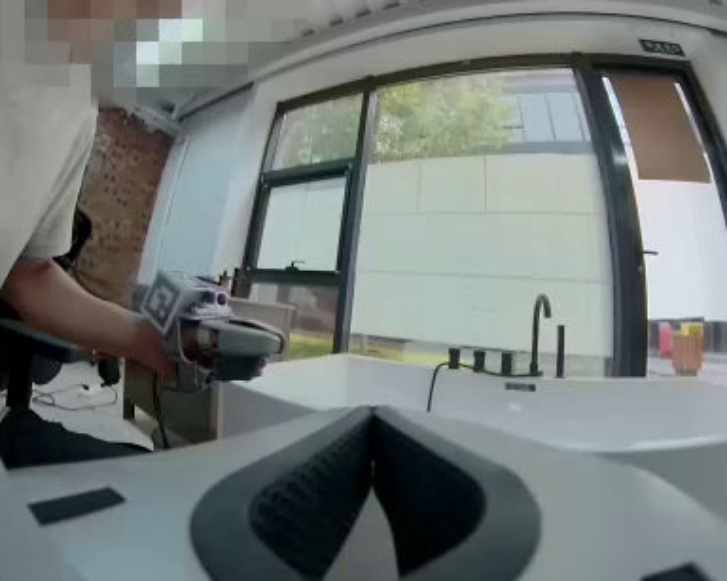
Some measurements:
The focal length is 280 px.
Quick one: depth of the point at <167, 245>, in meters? It's about 2.483 meters away.
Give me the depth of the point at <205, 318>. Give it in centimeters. The point at <205, 318> sits about 33.7 centimeters away.
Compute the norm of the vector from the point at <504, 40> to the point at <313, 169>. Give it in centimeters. I get 173.7 centimeters.
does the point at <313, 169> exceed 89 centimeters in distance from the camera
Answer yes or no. Yes.
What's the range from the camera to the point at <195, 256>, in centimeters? The point at <195, 256> sits about 220.4 centimeters away.
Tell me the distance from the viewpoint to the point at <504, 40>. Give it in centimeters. Depth: 143.0 centimeters.
